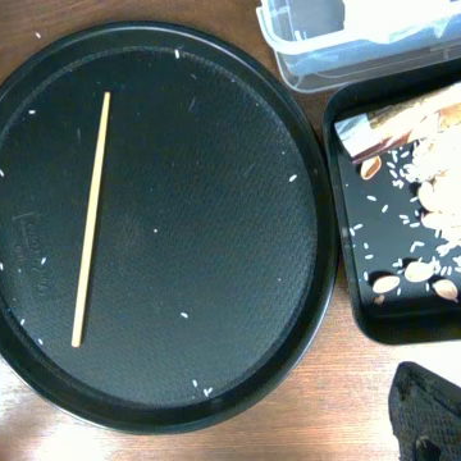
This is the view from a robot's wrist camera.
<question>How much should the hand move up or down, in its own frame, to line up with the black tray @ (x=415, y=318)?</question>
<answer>Move the gripper 4.8 inches down.</answer>
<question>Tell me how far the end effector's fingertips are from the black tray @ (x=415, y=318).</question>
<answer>The black tray @ (x=415, y=318) is 11.1 inches away.</answer>
